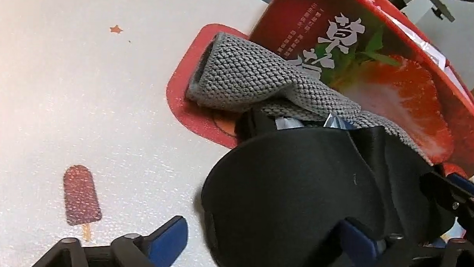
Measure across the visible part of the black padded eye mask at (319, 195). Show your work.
Actual span: about 7.0 cm
Edge pixels: (297, 128), (339, 255)
Apparent span = sqrt((339 - 297)^2 + (255 - 128)^2) = 134 px
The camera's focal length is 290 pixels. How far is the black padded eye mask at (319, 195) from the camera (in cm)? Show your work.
Distance = focal length * actual span / apparent span = 290 * 7.0 / 134 = 15.1 cm
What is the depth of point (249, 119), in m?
0.207
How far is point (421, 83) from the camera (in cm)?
22.7
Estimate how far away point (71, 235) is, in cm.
12.2
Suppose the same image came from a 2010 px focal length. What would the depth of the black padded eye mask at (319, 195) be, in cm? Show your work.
Distance = focal length * actual span / apparent span = 2010 * 7.0 / 134 = 105.0 cm
